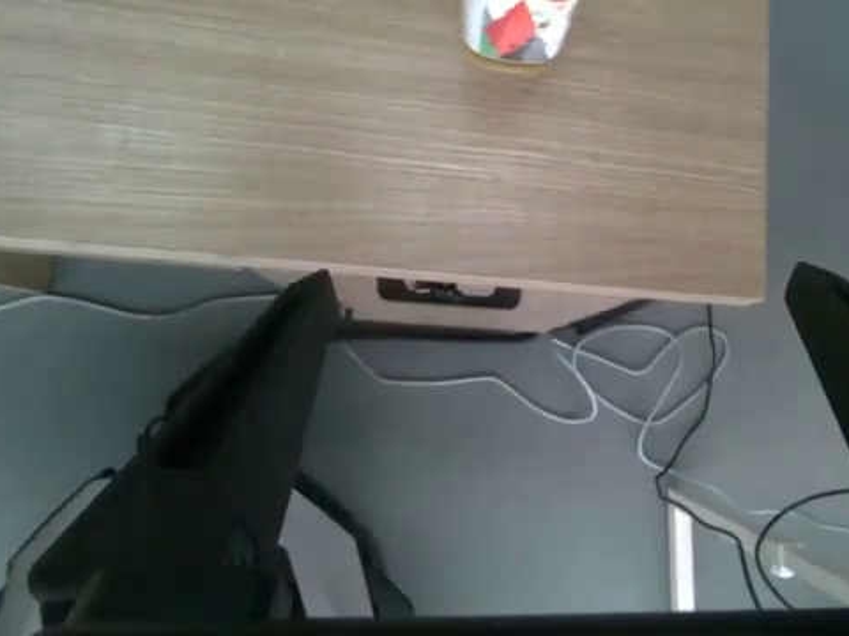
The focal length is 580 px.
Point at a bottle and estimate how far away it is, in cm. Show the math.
Position in the image: (517, 29)
Endpoints: (466, 31), (566, 31)
Span in pixels = 566 − 466 = 100 px
Real span ≈ 5.6 cm
Distance from the camera = focal length × real span / span in pixels = 580 × 5.6 / 100 = 32.5 cm
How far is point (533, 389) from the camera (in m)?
1.08
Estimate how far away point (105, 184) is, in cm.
32.3
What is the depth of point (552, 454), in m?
1.07
